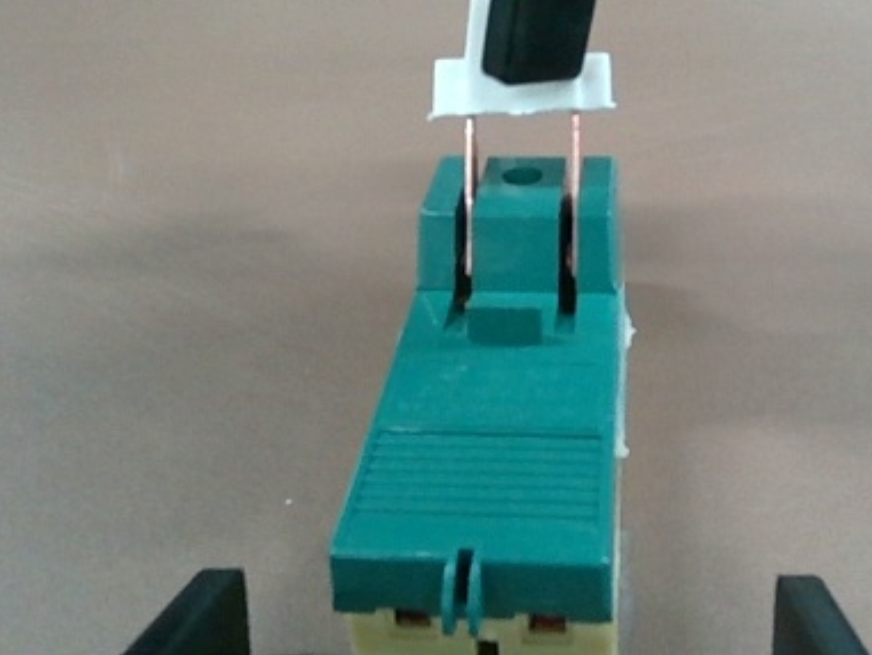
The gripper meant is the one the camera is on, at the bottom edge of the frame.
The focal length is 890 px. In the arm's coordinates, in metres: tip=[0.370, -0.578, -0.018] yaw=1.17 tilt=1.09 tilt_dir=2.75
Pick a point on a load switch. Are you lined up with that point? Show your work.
Load switch: pixel (488, 445)
Going straight down, the gripper lands at: (509, 624)
Offset right in the image ≈ -0.002 m
Offset up in the image ≈ 0.008 m
Image right, in the arm's axes = (cos(yaw), sin(yaw)) = (cos(1.17), sin(1.17)) = (0.390, 0.921)
Image up, in the arm's axes = (-sin(yaw), cos(yaw)) = (-0.921, 0.390)
Move = offset right × image right + offset up × image up = -0.002 × (0.390, 0.921) + 0.008 × (-0.921, 0.390) = (-0.008, 0.001) m
Goal = tip + move = (0.370, -0.578) + (-0.008, 0.001) = (0.362, -0.577) m
Distance to move = √((-0.008)² + 0.001²) = 0.008 m
Lined up (within 0.02 m)? 0.008 < 0.02, so yes
